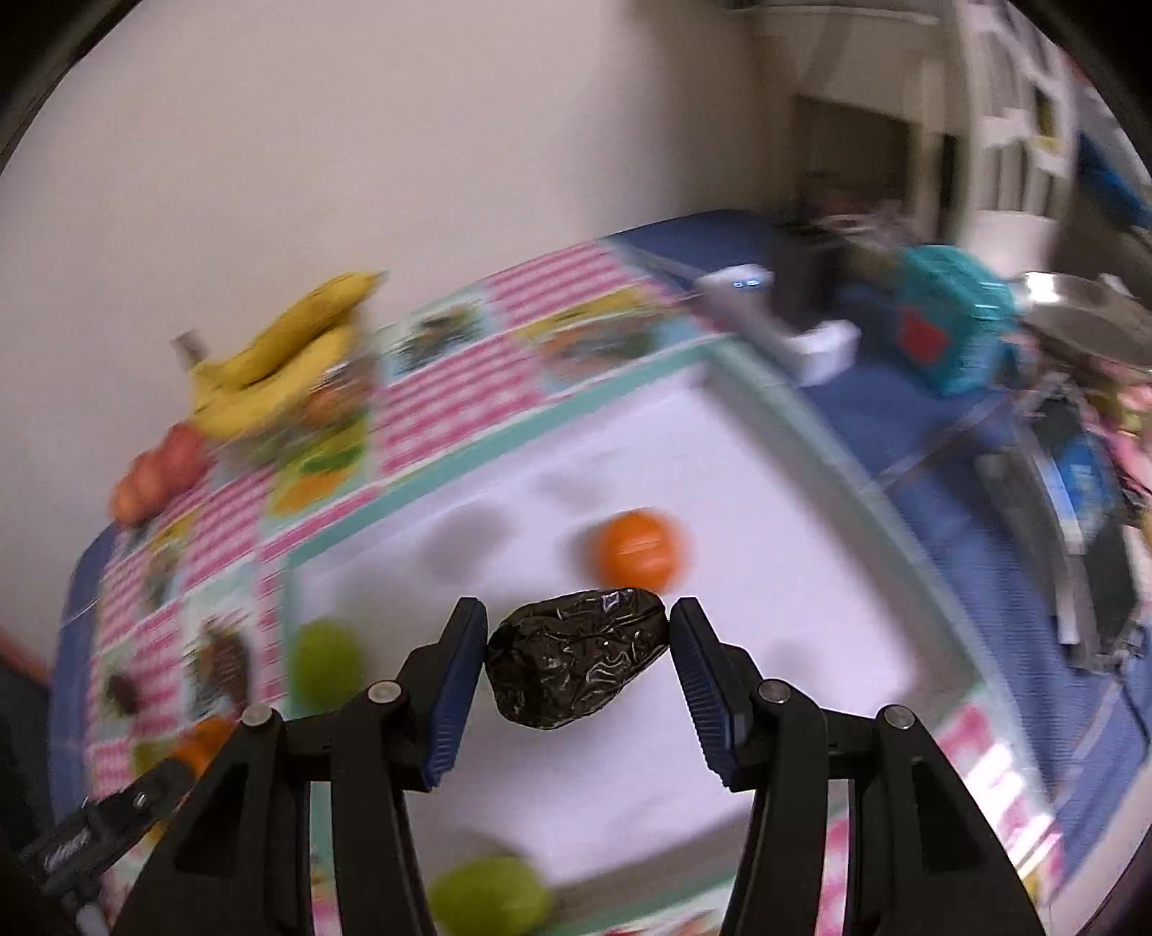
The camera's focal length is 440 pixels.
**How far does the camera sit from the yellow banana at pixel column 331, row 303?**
Approx. 29.9 cm.

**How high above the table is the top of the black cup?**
Approx. 8.9 cm.

